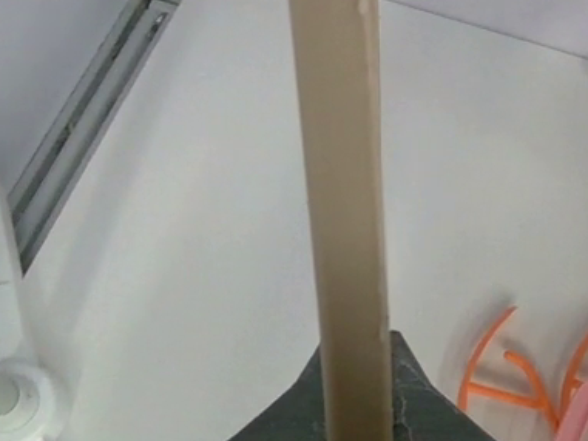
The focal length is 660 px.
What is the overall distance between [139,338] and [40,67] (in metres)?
0.25

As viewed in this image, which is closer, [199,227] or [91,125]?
[199,227]

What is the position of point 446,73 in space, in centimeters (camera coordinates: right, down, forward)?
(13.4, -12.8, 57.3)

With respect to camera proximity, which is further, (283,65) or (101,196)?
(283,65)

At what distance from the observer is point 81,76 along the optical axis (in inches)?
24.62

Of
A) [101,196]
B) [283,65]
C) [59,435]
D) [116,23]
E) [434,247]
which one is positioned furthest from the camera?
[116,23]

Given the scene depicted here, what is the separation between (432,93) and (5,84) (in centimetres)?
34.0

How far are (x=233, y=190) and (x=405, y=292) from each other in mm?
158

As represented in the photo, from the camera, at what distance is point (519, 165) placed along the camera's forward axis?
53.1cm

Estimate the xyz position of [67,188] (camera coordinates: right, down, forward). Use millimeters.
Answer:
(-178, -24, 553)

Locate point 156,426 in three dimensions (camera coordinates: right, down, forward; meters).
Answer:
(-0.093, 0.141, 0.459)

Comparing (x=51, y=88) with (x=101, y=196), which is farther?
(x=51, y=88)

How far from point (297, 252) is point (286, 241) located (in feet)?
0.04

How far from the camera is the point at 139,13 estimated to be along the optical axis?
651 mm

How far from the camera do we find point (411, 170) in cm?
53.4

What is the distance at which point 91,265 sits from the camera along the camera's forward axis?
1.691 feet

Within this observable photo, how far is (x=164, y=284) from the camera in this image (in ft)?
1.66

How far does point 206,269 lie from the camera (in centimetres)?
50.8

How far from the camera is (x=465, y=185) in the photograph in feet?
1.72

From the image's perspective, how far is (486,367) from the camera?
1.504 feet

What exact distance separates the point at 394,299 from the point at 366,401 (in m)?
0.42

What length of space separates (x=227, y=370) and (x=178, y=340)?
0.04m

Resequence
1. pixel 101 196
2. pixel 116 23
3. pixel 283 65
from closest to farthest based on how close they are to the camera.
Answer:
pixel 101 196
pixel 283 65
pixel 116 23
